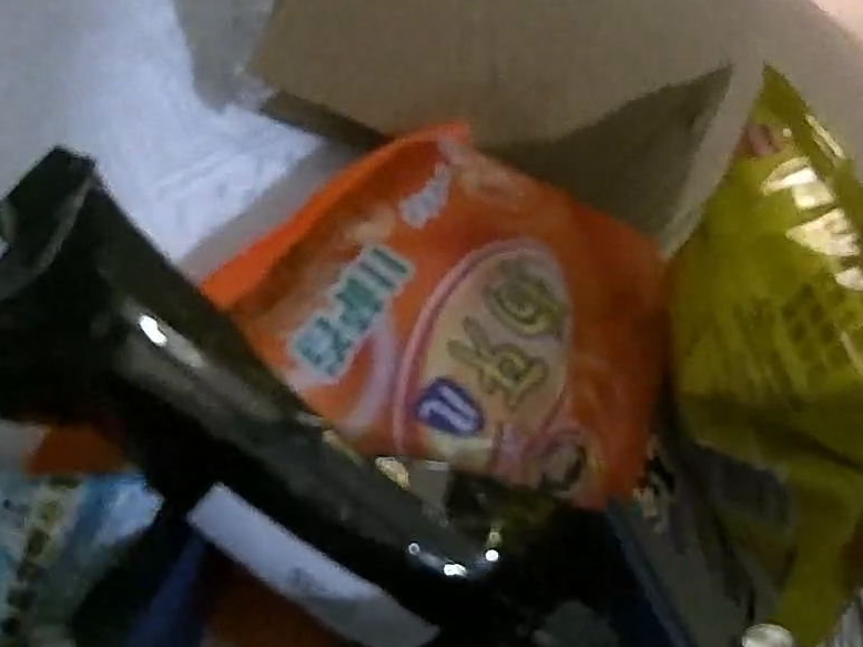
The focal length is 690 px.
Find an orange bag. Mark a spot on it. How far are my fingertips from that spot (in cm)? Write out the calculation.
Where the fingertips would meet: pixel (401, 518), depth ≈ 13.1 cm
Orange bag: pixel (468, 319), depth ≈ 14.8 cm
Ahead = object depth - fingertip depth = 14.8 - 13.1 = 1.7 cm
Right of the fingertips ≈ 1.4 cm
Down from the fingertips ≈ -3.9 cm
Total distance = √(ahead² + right² + down²) = √(1.7² + 1.4² + (-3.9)²) = 4.5 cm
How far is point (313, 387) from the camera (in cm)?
13.0
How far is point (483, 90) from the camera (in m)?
0.175
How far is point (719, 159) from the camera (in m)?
0.195
